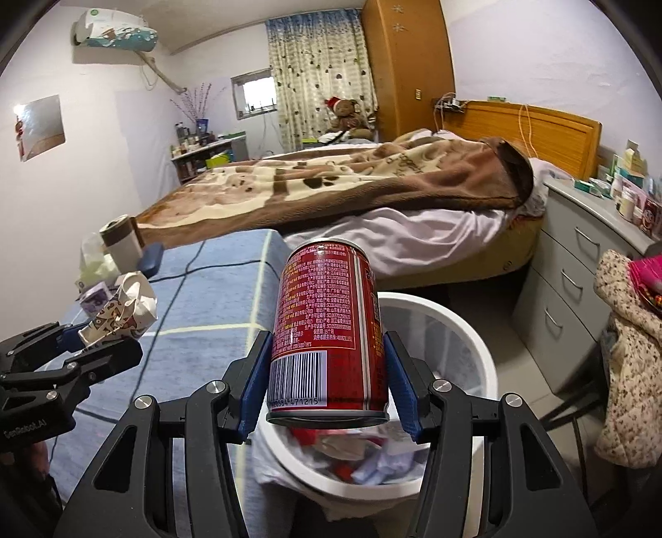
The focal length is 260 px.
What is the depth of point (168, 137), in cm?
196.1
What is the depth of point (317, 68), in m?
1.964
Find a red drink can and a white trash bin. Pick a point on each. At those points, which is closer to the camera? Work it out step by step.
Red drink can: at (327, 374), depth ≈ 8.1 cm
White trash bin: at (433, 333), depth ≈ 28.7 cm
Comparison: 8.1 < 28.7
Answer: red drink can
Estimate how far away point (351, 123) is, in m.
2.219
